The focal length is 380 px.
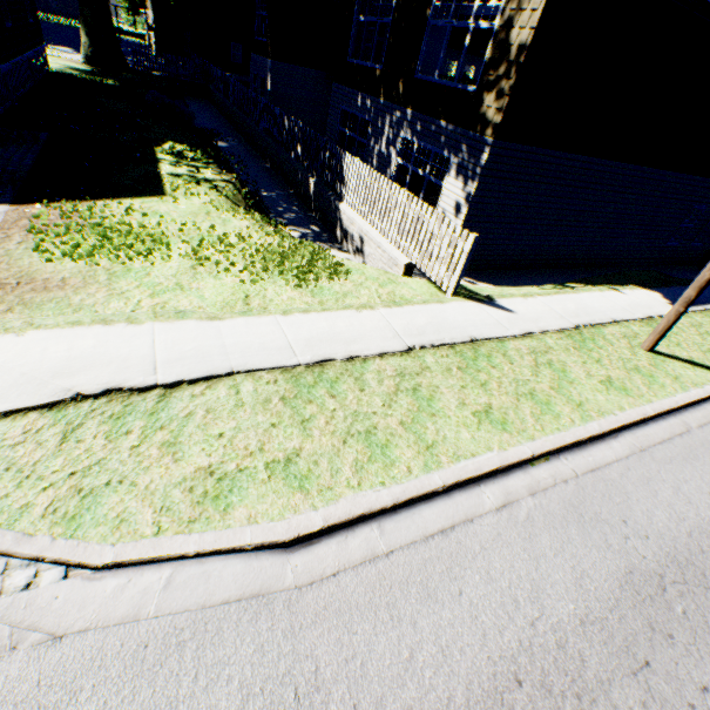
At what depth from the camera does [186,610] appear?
8.75 ft

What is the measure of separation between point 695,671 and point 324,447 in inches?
141

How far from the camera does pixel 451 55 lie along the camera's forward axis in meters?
31.3

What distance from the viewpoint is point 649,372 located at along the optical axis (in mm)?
6599

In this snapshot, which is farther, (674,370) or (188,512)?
(674,370)

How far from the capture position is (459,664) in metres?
2.79

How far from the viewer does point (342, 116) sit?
15.7 m

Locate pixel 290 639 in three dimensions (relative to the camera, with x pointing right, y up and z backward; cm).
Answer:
(-47, -204, -269)

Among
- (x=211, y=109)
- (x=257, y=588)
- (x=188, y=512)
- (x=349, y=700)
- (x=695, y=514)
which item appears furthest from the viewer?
(x=211, y=109)

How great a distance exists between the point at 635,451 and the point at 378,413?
3.57 m

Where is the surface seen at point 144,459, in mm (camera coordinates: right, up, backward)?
(-1932, -959, -3420)

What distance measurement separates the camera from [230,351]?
483 centimetres

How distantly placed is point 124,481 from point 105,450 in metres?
0.42

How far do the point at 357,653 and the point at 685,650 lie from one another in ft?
9.26

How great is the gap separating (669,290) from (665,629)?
403 inches

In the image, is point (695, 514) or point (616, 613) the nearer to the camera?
point (616, 613)

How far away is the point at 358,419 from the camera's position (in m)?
4.35

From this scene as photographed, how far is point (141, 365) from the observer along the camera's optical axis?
4319mm

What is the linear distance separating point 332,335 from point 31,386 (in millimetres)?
3530

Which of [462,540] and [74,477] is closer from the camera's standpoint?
[74,477]

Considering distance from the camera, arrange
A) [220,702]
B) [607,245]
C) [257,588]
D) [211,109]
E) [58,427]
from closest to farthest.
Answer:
[220,702]
[257,588]
[58,427]
[607,245]
[211,109]

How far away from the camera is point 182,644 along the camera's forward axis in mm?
2517

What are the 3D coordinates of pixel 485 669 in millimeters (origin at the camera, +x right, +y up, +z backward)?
(964, -2332, -2796)
